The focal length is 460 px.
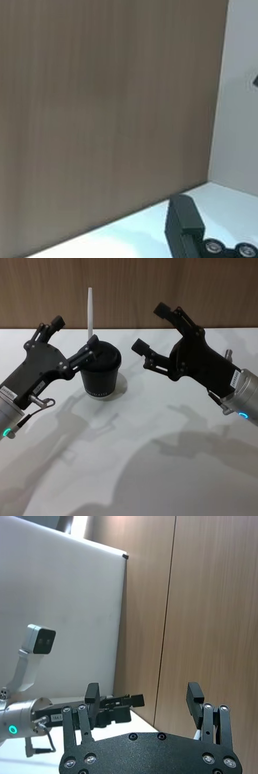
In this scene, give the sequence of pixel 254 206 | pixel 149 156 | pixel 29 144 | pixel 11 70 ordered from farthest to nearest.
pixel 254 206 → pixel 149 156 → pixel 29 144 → pixel 11 70

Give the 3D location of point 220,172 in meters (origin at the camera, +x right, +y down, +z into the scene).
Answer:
(0.165, 0.080, 0.882)

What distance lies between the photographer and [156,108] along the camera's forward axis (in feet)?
2.29

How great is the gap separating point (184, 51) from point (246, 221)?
0.907ft

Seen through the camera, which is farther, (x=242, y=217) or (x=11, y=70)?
(x=242, y=217)

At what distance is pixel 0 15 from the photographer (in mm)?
431

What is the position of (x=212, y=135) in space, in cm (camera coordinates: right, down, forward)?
(14.9, 1.1, 87.3)

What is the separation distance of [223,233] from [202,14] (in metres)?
0.34

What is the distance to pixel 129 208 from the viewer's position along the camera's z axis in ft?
2.30

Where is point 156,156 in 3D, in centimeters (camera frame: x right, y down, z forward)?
(4.0, 4.2, 72.7)

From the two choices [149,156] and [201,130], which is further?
[201,130]

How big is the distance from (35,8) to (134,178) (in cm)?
31.6

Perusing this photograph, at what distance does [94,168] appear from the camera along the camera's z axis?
608 mm

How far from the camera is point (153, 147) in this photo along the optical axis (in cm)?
71.2

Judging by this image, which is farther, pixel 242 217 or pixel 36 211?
pixel 242 217

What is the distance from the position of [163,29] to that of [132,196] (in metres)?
0.25

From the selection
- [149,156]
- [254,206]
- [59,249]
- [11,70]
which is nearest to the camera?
[11,70]

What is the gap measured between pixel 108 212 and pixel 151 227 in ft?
0.22

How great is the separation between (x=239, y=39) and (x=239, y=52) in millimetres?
24

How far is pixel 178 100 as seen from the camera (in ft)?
2.44

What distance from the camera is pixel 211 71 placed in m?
0.81

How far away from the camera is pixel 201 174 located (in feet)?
2.87

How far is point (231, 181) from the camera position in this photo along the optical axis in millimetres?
871
